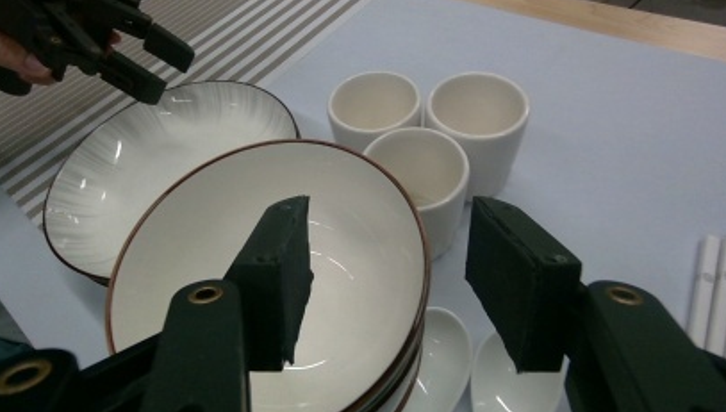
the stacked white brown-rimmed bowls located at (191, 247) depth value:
17 centimeters
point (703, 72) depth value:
33 centimeters
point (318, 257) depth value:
20 centimeters
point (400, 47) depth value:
40 centimeters
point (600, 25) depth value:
42 centimeters
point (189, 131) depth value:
33 centimeters
